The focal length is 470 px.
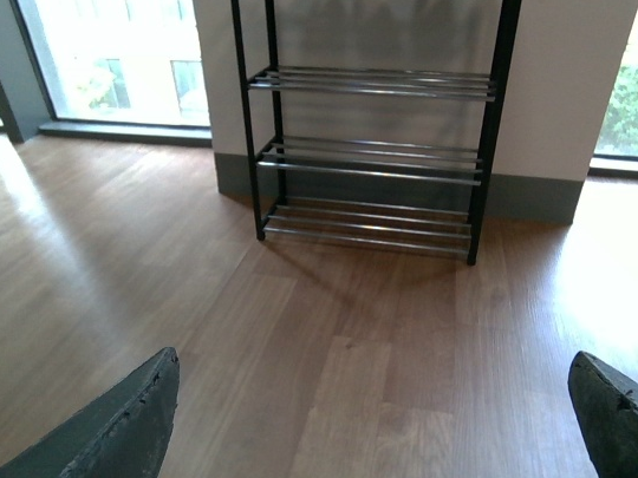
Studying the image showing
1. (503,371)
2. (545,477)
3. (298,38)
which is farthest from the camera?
(298,38)

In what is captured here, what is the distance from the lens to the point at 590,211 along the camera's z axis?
4.012 ft

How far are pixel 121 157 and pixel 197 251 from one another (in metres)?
0.694

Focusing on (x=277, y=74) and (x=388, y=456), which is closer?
(x=388, y=456)

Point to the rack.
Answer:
(372, 111)

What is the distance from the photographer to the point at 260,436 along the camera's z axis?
0.655 meters

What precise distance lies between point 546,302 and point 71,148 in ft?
5.121

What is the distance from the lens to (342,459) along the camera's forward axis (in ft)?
2.035

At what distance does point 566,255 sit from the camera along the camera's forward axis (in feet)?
3.417

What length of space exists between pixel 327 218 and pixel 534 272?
50.8cm

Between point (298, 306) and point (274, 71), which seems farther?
point (274, 71)

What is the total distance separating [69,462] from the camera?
65 millimetres

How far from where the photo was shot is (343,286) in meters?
0.954

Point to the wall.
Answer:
(573, 77)

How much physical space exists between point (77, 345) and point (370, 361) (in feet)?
1.667

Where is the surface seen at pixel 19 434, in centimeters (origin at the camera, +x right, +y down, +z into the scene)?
(-42.6, 28.0, 66.8)

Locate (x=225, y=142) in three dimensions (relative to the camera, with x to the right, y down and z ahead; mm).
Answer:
(-257, -265, 1310)

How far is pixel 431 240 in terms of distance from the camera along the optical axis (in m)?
1.114

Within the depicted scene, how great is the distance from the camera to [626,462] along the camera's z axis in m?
0.079
